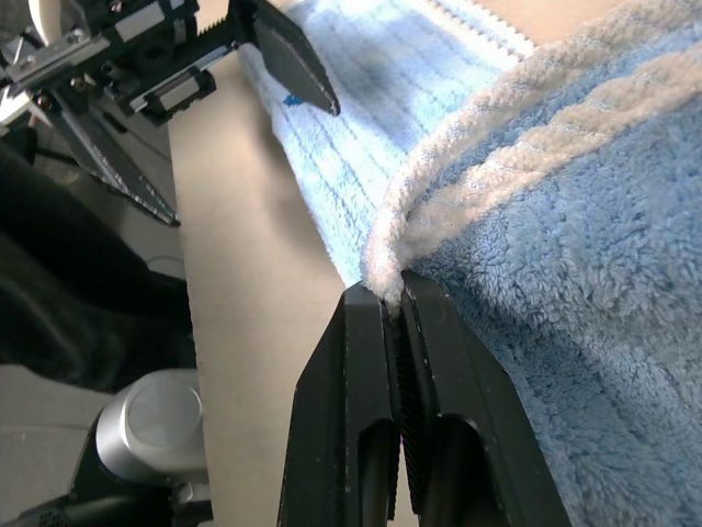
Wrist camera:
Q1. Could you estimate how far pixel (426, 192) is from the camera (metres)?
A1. Pixel (426, 192) sits about 0.10 metres away.

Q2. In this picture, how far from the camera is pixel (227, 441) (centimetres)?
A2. About 18 centimetres.

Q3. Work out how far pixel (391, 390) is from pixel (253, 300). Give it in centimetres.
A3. It's about 15 centimetres.

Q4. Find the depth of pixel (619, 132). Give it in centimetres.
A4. Close to 9 centimetres.

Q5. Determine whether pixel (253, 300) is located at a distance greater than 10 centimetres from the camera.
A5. yes

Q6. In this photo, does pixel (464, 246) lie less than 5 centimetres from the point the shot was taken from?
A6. no

